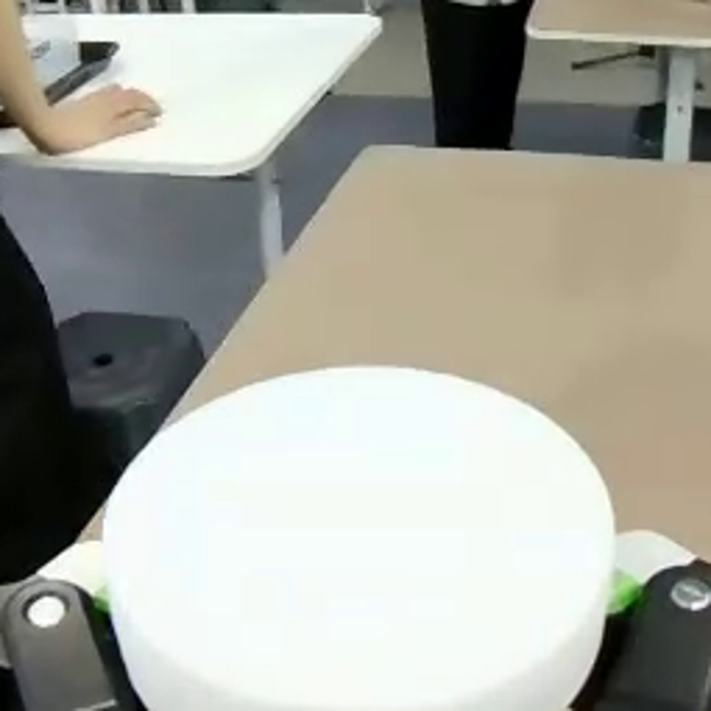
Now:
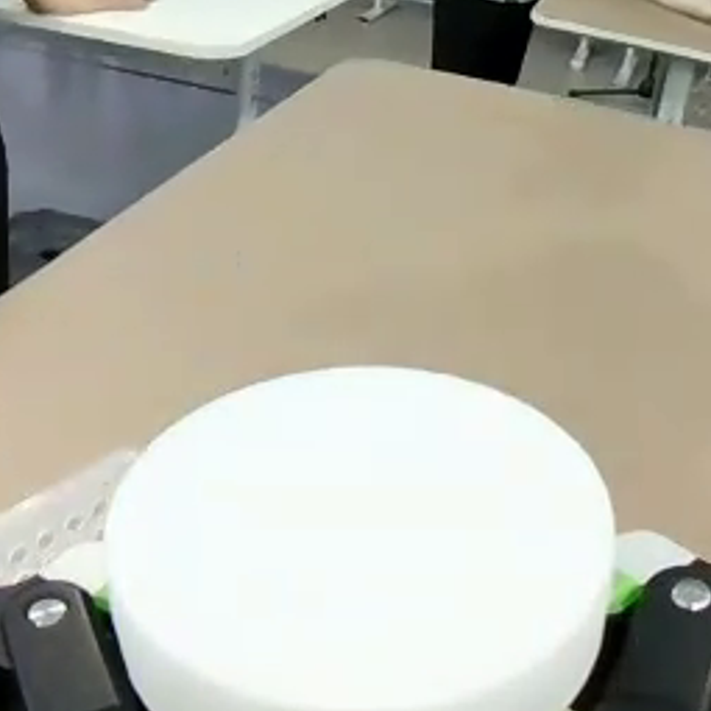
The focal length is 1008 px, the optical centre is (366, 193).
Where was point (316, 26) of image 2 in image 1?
hidden
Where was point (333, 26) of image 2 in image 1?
hidden
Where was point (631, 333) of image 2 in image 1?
[685, 439]
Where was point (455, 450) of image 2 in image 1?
on the gripper
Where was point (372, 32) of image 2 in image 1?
hidden
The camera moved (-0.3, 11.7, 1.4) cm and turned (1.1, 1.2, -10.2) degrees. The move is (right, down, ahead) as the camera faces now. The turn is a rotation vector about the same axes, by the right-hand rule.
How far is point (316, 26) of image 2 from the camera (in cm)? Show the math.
Same point in image 1: hidden, so can't triangulate
Depth by eye ≈ 440.5 cm
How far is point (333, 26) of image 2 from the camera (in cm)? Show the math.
Same point in image 1: hidden, so can't triangulate
Depth by eye ≈ 445.9 cm
